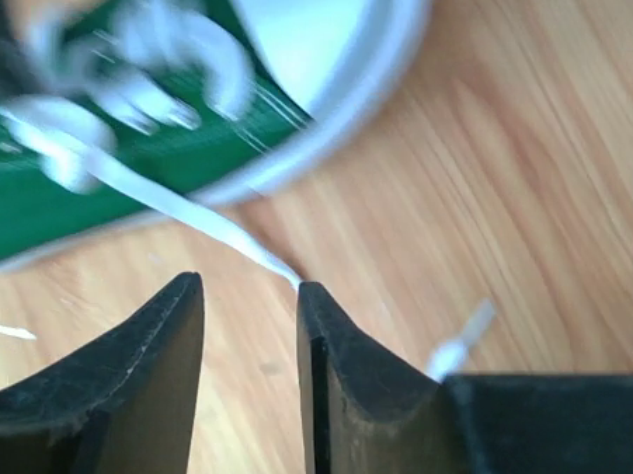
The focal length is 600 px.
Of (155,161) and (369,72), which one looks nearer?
(369,72)

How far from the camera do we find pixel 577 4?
0.198m

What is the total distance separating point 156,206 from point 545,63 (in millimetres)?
145

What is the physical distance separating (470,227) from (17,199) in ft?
0.557

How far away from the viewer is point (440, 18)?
0.696ft

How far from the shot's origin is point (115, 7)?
203 millimetres

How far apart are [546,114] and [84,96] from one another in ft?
0.512

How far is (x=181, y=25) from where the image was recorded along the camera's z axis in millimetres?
190

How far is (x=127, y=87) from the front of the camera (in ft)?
0.643

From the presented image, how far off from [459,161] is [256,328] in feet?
0.348

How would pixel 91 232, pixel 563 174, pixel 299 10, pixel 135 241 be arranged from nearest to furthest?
pixel 299 10, pixel 563 174, pixel 91 232, pixel 135 241

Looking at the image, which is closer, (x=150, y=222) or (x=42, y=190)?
(x=42, y=190)

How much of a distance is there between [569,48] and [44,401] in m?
0.191

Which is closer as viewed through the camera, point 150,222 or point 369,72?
point 369,72

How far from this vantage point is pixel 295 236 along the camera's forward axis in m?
0.241

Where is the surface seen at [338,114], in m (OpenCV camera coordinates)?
(0.007, -0.041, 0.200)

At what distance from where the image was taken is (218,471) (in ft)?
0.881

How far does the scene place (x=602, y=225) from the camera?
0.206m

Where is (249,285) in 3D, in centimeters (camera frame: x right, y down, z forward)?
(-2.8, 2.0, 25.1)

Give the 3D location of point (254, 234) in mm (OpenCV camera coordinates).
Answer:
(-26, -1, 247)

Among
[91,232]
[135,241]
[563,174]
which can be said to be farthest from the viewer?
[135,241]

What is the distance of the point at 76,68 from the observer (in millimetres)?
199

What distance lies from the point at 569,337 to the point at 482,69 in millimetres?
97
